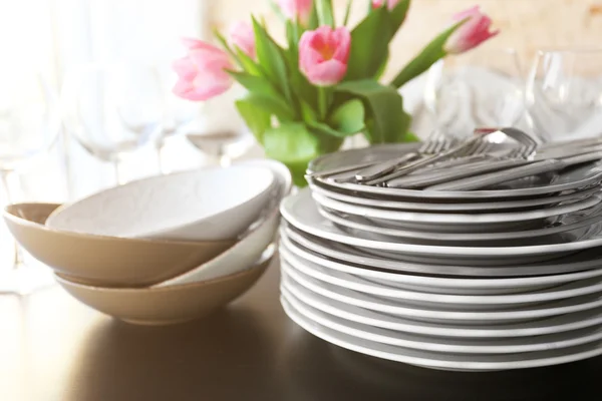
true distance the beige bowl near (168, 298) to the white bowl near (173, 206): 7 in
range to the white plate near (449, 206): 30 in
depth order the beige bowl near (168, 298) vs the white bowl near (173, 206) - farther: The white bowl
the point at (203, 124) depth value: 47 in
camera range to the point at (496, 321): 30 in
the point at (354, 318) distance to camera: 31 in
